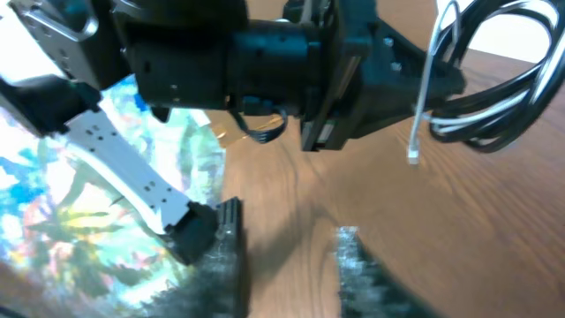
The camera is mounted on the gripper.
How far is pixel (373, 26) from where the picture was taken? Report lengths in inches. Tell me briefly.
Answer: The distance between the lens and pixel (373, 26) is 5.4 in.
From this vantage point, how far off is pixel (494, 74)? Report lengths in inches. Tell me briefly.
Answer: The depth of pixel (494, 74) is 25.8 in.
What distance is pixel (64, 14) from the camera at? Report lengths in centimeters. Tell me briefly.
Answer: In this image, the depth of pixel (64, 14) is roughly 14.9 cm.
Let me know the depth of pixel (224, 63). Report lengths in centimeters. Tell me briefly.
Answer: The depth of pixel (224, 63) is 15.0 cm.
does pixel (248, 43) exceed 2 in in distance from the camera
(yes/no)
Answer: Yes
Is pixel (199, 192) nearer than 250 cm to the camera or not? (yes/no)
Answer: Yes
